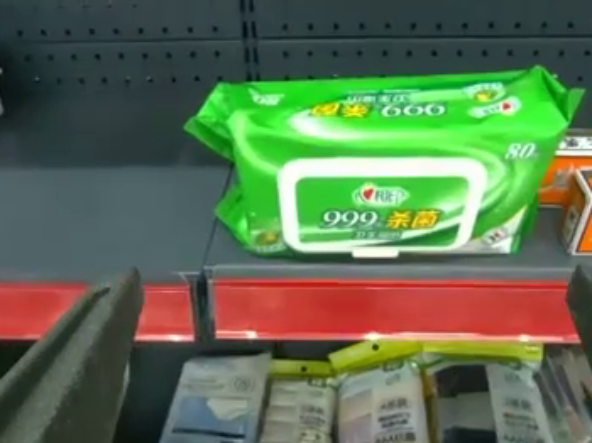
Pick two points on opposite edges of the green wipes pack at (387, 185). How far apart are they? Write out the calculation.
Physical size ≈ 10.5 cm
Endpoints: (382, 78), (391, 255)
Size in pixels = √((391 − 382)² + (255 − 78)²) = 177 px
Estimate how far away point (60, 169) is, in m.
0.474
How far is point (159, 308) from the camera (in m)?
0.366
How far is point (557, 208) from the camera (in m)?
0.404
